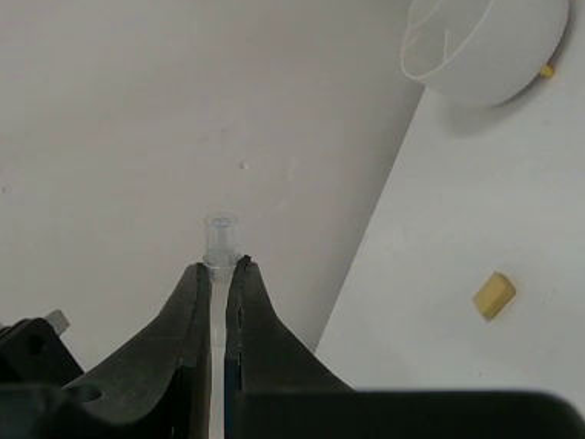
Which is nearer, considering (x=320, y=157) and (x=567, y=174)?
(x=567, y=174)

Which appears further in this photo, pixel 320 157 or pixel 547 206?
pixel 320 157

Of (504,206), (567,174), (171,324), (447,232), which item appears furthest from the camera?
(447,232)

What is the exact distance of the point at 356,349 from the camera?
69.2 centimetres

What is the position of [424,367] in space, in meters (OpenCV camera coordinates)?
(0.120, 0.135, 0.570)

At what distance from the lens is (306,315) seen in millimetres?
810

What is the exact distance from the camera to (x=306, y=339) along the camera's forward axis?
0.813 meters

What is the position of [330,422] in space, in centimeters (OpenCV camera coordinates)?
(0.2, 1.1, 3.3)

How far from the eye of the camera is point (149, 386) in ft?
0.248

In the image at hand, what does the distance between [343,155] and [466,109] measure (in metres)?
0.181

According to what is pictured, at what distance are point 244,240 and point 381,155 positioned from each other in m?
0.214

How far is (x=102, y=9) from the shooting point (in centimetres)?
69.7

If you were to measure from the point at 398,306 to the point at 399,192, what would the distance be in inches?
6.06

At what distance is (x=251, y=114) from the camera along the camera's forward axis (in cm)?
76.1

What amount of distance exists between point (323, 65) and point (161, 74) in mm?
207

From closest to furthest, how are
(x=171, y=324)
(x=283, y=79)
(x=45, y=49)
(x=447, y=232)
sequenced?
(x=171, y=324)
(x=447, y=232)
(x=45, y=49)
(x=283, y=79)

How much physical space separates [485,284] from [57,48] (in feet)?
1.750

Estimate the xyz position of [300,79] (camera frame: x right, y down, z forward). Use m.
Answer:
(0.009, -0.180, 0.774)

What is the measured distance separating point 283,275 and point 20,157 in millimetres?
356

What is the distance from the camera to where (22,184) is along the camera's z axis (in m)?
0.694

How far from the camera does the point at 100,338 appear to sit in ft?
2.424

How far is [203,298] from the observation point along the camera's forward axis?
11.5cm
